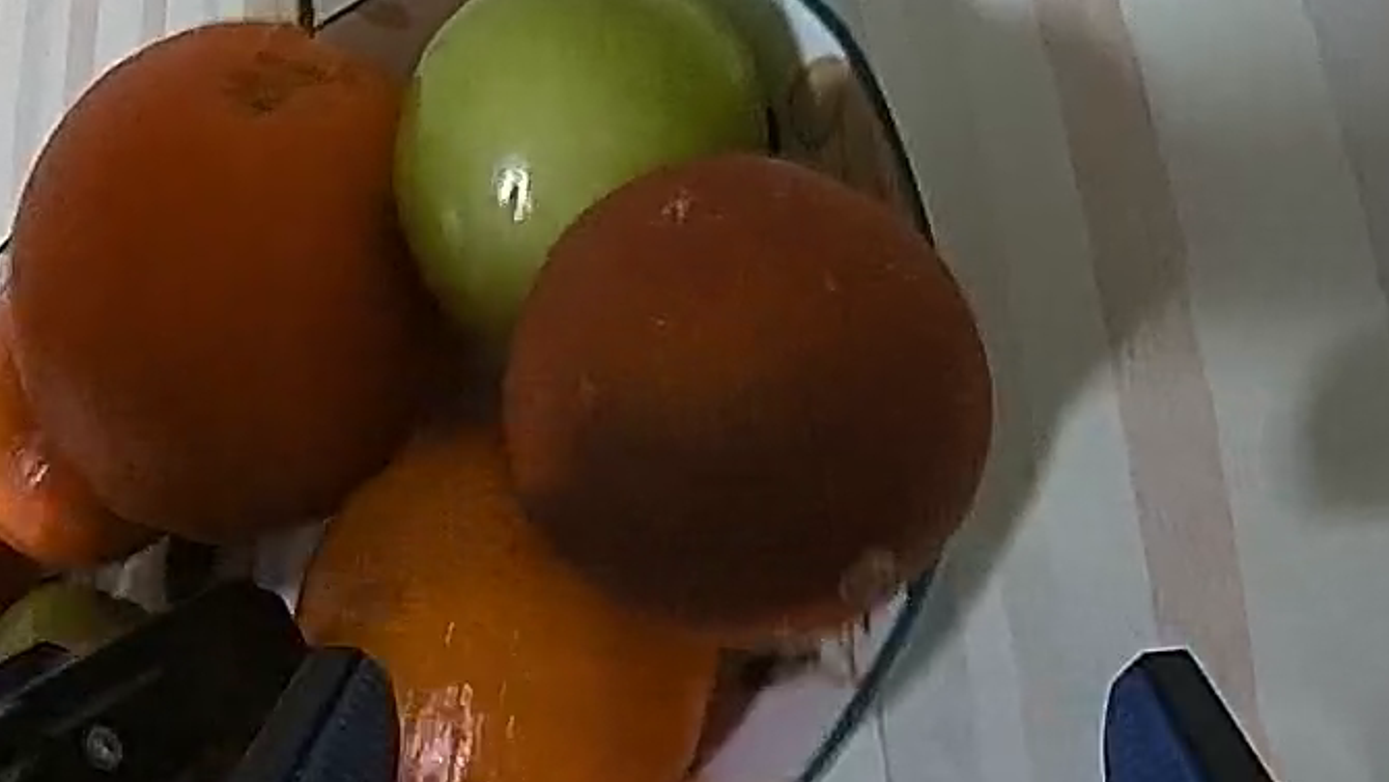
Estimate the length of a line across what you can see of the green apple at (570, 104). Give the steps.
Real size ≈ 5.1 cm
Edges: (405, 227), (707, 4)
Size in pixels = sqrt((707 - 405)^2 + (227 - 4)^2) = 375 px
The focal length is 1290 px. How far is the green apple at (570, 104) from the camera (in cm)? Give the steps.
Distance from the camera = focal length * real size / size in pixels = 1290 * 5.1 / 375 = 17.5 cm
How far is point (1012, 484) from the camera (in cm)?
18.4
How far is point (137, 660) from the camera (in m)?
0.14
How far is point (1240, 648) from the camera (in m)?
0.17
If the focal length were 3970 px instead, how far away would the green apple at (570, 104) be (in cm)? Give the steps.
Distance from the camera = focal length * real size / size in pixels = 3970 * 5.1 / 375 = 54.0 cm
